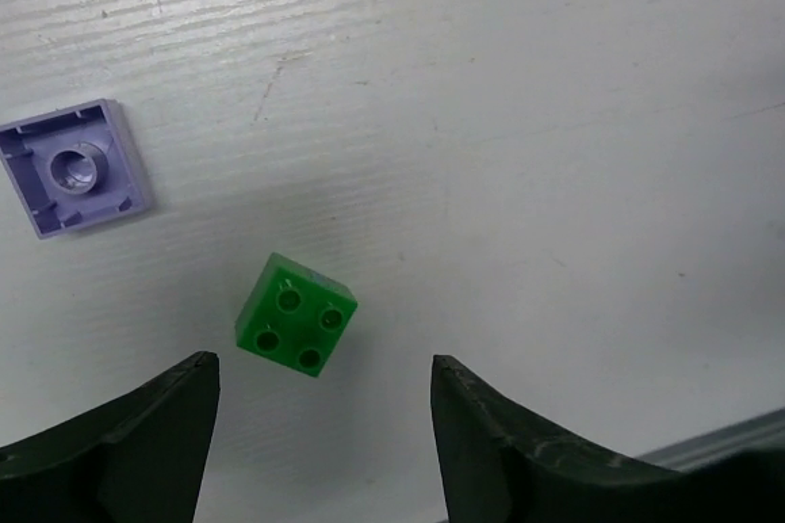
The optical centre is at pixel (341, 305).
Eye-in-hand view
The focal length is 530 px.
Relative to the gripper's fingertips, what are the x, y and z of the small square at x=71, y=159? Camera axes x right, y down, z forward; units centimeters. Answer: (-7.2, -5.9, 0.2)
